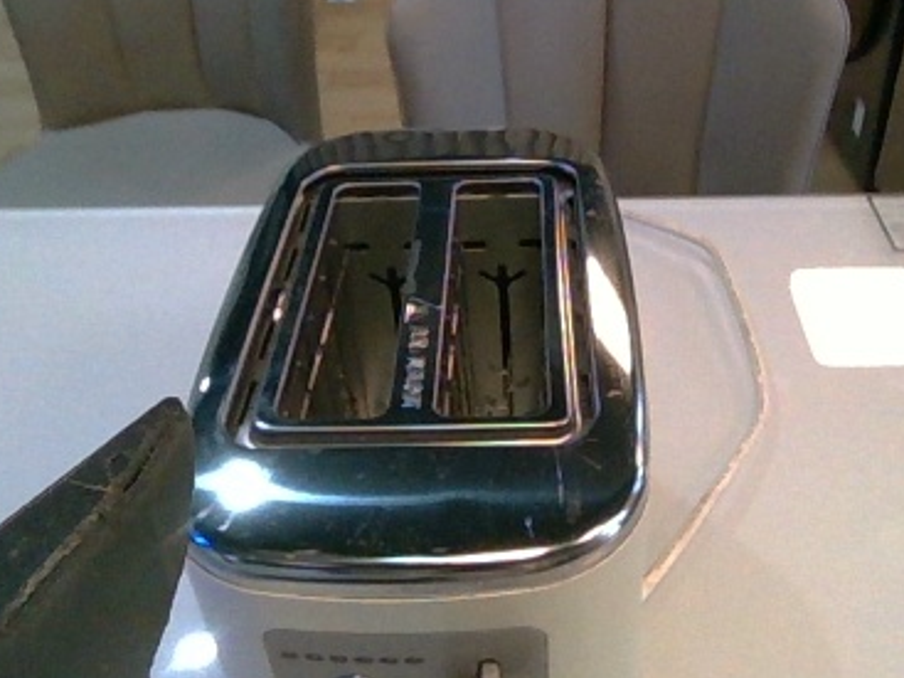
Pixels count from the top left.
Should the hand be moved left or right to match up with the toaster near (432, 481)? left
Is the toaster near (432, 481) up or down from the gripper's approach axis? down
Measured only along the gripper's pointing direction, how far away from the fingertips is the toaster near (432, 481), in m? 0.136 m
